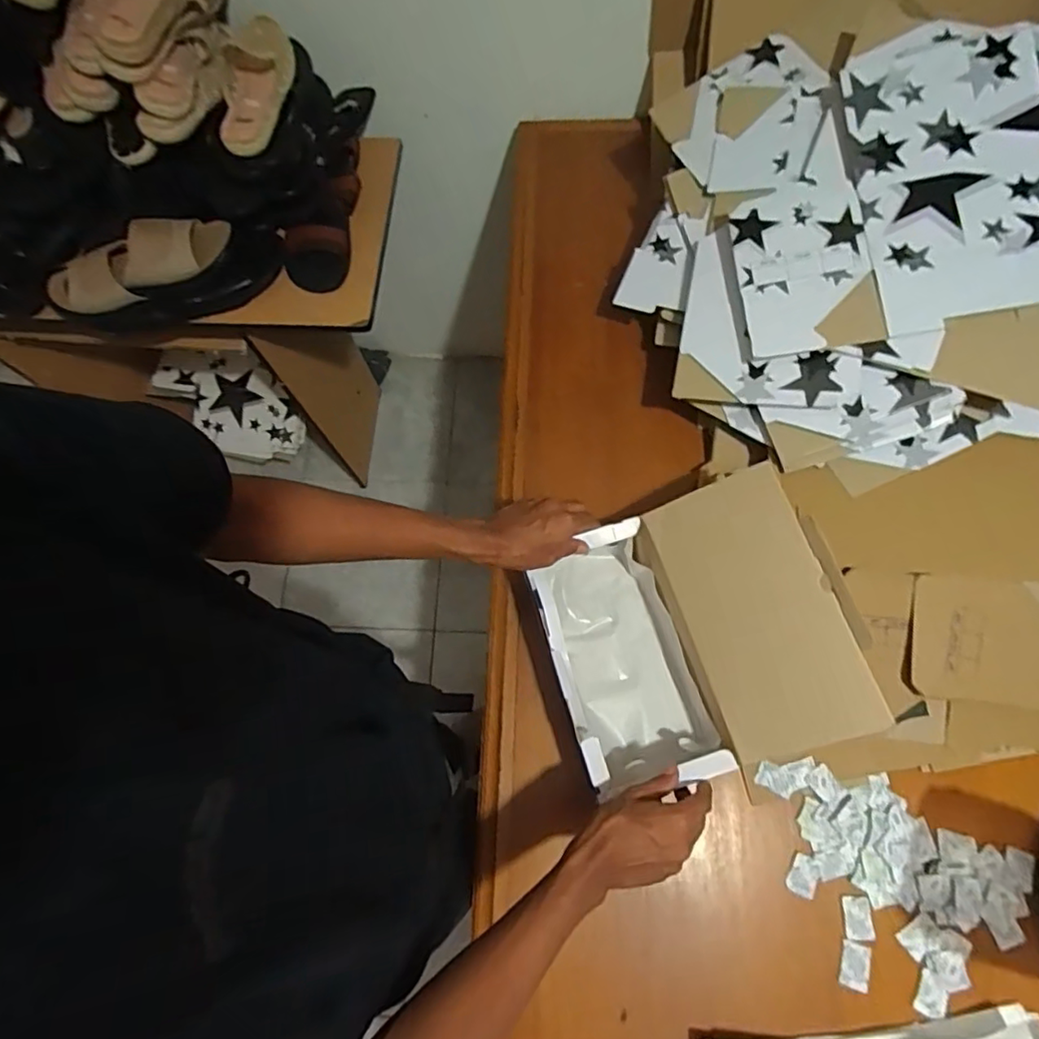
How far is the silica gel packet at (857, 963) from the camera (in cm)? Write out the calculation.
Edge pixels: (858, 942), (852, 991)
Real span ≈ 5.2 cm
Apparent span = √((858 - 852)² + (991 - 942)²) = 49 px
Focal length ≈ 590 px
Depth = focal length × real span / apparent span = 590 × 5.2 / 49 = 62.6 cm
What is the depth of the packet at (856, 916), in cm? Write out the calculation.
Edge pixels: (856, 896), (860, 941)
Real span ≈ 4.9 cm
Apparent span = √((860 - 856)² + (941 - 896)²) = 45 px
Depth = focal length × real span / apparent span = 590 × 4.9 / 45 = 64.2 cm
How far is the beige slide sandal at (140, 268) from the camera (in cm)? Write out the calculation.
Edge pixels: (50, 300), (228, 224)
Real span ≈ 28.8 cm
Apparent span = √((228 - 50)² + (300 - 224)²) = 194 px
Depth = focal length × real span / apparent span = 590 × 28.8 / 194 = 87.6 cm
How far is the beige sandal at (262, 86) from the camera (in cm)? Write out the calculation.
Edge pixels: (262, 15), (253, 157)
Real span ≈ 19.6 cm
Apparent span = √((262 - 253)² + (157 - 15)²) = 142 px
Depth = focal length × real span / apparent span = 590 × 19.6 / 142 = 81.4 cm
